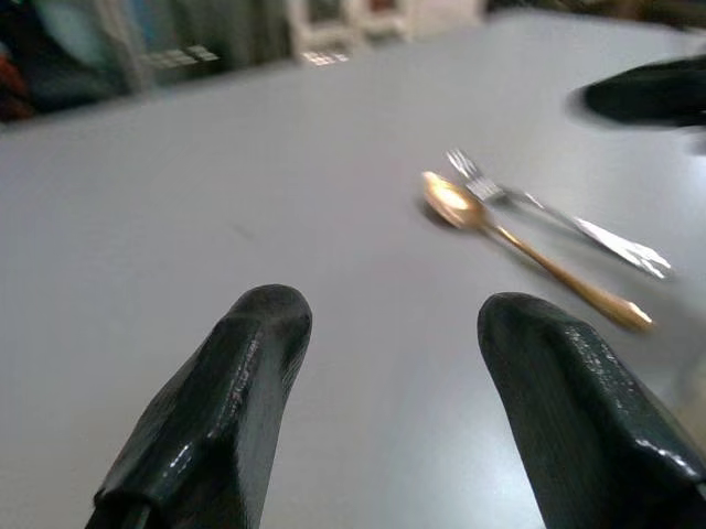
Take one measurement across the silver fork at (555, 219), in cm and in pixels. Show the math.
Real size ≈ 18.7 cm
Opposite edges: (454, 167), (666, 276)
Apparent size = √((666 - 454)² + (276 - 167)²) = 238 px
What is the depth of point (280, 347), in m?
0.082
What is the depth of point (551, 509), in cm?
7.4
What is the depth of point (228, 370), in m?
0.065
